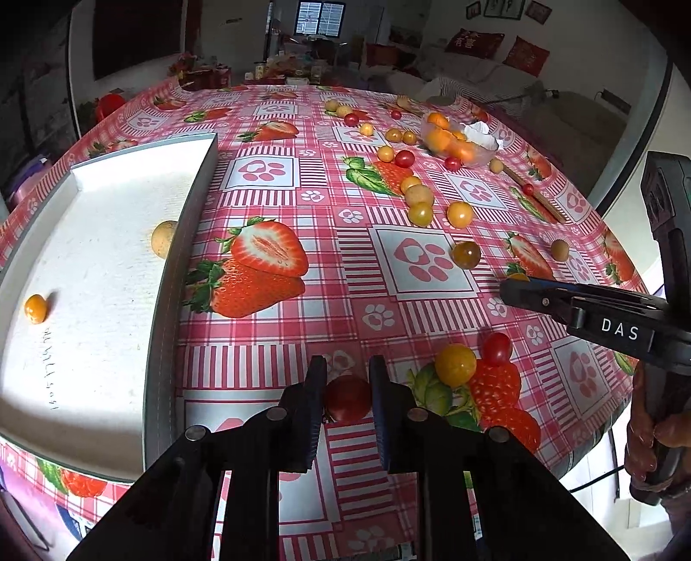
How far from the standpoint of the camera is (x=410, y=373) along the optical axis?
0.14m

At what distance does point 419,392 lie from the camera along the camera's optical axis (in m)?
0.13

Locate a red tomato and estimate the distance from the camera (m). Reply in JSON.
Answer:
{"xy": [348, 399], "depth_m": 0.111}

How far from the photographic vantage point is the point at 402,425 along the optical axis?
0.08 meters

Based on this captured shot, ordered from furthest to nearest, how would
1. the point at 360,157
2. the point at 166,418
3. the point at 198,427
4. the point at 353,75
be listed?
the point at 353,75
the point at 360,157
the point at 166,418
the point at 198,427

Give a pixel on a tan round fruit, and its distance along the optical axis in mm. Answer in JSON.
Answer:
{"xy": [163, 239], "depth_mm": 134}

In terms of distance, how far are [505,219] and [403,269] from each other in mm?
180

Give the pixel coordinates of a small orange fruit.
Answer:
(36, 309)

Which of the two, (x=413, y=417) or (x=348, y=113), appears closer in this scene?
(x=413, y=417)

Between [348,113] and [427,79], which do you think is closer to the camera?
[348,113]

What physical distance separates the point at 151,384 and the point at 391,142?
38.8 cm

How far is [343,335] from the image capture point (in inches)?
5.79

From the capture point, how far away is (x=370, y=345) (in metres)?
0.15

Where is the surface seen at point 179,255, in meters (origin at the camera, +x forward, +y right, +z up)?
(0.133, -0.099, 0.023)

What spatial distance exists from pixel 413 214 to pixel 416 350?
11.7 centimetres

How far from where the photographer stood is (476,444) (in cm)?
6.6

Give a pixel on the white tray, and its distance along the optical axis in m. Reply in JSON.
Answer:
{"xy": [186, 233], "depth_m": 0.144}

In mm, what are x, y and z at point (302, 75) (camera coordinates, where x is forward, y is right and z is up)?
(1329, -312, 1489)

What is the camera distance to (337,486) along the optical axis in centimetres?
9.9

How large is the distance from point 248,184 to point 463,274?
7.90 inches

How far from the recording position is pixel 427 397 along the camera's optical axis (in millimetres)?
132
